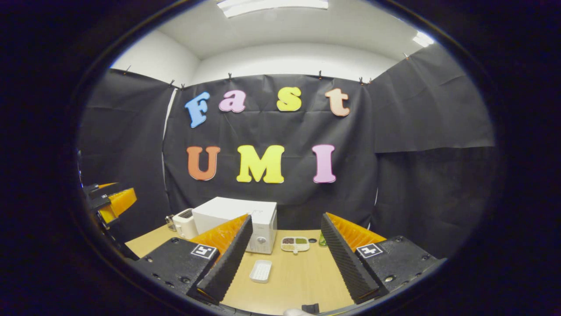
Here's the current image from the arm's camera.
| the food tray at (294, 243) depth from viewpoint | 69.1cm |
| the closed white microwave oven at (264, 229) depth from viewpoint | 54.7cm |
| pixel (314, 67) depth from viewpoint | 101.0cm |
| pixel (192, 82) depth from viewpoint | 109.3cm |
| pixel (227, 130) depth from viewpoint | 102.2cm |
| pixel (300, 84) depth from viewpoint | 98.6cm |
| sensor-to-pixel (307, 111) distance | 99.4cm |
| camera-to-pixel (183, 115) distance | 94.3cm |
